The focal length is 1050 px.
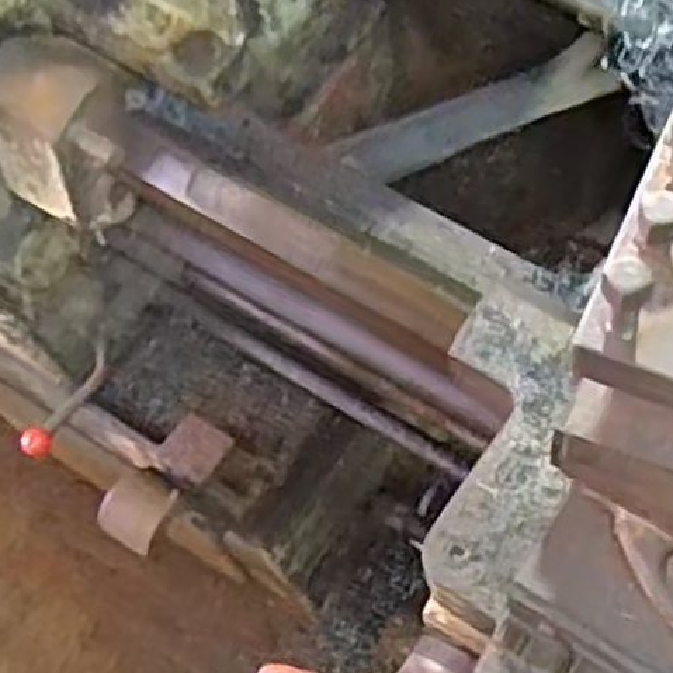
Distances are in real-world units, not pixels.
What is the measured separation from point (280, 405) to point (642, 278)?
0.83 metres

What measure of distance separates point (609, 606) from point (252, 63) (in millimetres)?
510

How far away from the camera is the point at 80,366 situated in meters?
1.11

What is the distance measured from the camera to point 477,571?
57.6cm

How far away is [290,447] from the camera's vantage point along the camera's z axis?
3.758 ft

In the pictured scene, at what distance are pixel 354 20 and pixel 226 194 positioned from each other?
229mm

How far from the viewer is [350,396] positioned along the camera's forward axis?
3.124 ft

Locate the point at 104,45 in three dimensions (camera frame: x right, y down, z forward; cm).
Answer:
(-16.9, -21.8, 84.0)

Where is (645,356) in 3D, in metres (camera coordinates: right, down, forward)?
(0.110, 0.007, 0.365)

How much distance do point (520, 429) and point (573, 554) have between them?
4.35 inches

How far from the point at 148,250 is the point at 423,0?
13.35 inches

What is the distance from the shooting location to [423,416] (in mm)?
883

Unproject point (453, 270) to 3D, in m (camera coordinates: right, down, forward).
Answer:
(0.083, -0.046, 0.733)

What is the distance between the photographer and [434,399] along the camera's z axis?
0.86 metres

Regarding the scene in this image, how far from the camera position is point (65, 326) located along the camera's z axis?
1.10m

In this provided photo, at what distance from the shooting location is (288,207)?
762 mm

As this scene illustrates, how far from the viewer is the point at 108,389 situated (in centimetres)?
118.0

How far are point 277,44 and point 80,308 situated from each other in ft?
1.30
